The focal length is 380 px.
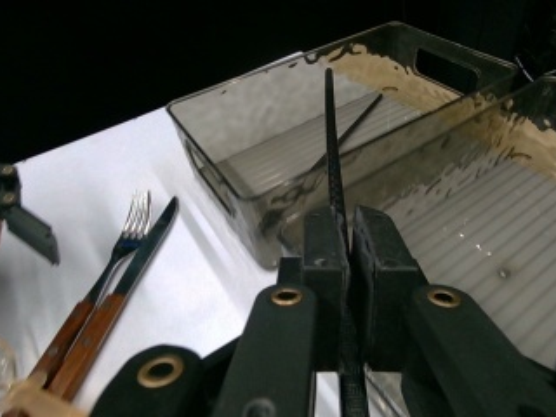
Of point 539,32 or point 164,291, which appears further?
point 539,32

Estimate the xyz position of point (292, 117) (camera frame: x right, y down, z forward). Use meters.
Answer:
(0.016, -0.097, 0.401)

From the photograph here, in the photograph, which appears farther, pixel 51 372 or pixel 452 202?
pixel 452 202

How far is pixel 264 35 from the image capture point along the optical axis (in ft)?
3.21

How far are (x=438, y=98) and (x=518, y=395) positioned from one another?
15.50 inches

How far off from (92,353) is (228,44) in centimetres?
83.9

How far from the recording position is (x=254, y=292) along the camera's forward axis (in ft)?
0.89

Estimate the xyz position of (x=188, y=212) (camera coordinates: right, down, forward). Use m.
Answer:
(-0.078, 0.004, 0.342)

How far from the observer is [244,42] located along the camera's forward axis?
954mm

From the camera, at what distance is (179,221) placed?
0.34 metres

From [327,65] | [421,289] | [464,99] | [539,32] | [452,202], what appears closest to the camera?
[421,289]

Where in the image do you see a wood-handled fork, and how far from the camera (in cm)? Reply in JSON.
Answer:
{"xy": [115, 261], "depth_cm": 30.7}

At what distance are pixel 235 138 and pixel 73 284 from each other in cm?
18.9

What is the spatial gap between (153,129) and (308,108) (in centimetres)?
18.1

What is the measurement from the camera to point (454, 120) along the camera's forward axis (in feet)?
0.95

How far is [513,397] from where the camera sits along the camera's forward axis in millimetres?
44

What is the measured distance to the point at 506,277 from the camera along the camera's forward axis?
0.25 m

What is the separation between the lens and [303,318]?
0.06 m
